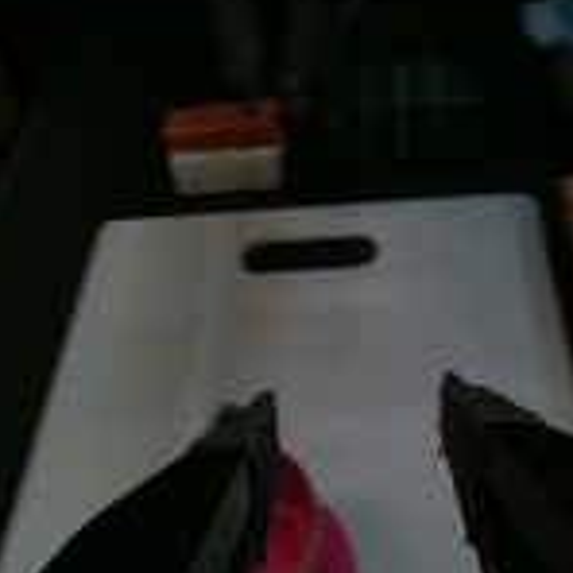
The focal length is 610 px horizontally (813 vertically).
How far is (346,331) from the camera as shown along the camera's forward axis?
0.322 meters

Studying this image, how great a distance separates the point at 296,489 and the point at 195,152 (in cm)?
21.8

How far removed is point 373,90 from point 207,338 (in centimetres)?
16.2

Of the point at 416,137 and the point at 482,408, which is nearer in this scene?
the point at 482,408

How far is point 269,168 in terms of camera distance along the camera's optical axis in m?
0.397

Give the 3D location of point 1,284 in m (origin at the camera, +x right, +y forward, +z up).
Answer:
(-0.178, 0.391, 0.000)

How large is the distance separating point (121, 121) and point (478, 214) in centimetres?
27.7

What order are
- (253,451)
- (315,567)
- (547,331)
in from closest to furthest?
(253,451) → (315,567) → (547,331)

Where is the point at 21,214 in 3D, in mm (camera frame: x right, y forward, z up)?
(-183, 433, 36)

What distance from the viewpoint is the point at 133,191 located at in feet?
1.398

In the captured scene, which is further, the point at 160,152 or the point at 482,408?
the point at 160,152

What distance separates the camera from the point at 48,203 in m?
0.434

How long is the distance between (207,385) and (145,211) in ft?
0.434

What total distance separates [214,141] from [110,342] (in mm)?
119

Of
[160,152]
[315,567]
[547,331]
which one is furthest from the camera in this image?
[160,152]

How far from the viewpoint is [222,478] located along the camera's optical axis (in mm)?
100

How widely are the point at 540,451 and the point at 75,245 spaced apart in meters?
0.354

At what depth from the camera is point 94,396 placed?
0.324 meters

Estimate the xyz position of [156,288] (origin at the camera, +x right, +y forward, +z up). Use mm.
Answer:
(-76, 365, -1)

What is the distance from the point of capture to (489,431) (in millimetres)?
109

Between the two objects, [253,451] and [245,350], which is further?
[245,350]

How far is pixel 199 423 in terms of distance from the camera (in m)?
0.303

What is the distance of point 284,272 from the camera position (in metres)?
0.355
